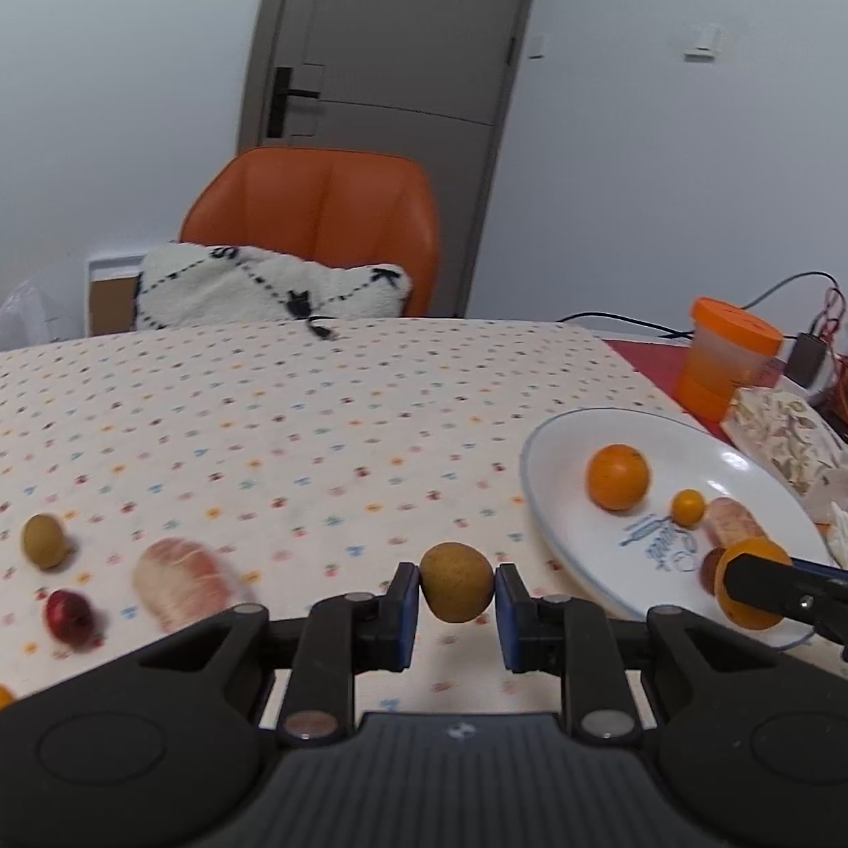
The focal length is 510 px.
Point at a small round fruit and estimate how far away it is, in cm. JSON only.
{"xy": [618, 475], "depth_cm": 28.6}
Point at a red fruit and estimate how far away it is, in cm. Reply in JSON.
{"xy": [68, 614], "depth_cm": 15.4}
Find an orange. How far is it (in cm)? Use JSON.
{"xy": [739, 614], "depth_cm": 16.9}
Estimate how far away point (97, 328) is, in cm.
123.4
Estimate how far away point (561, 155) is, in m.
1.27
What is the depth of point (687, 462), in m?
0.34
